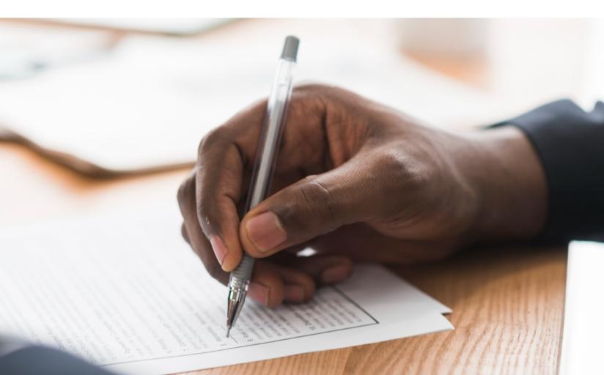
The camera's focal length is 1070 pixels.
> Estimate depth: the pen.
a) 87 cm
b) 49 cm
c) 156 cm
b
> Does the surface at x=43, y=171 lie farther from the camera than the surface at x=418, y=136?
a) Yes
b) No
a
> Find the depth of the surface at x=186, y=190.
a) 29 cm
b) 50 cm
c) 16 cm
b
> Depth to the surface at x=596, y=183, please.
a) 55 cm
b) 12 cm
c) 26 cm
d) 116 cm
a
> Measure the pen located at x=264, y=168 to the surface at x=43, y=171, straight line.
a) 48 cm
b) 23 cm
b
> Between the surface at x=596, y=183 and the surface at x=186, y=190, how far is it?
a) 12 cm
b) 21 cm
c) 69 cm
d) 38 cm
b
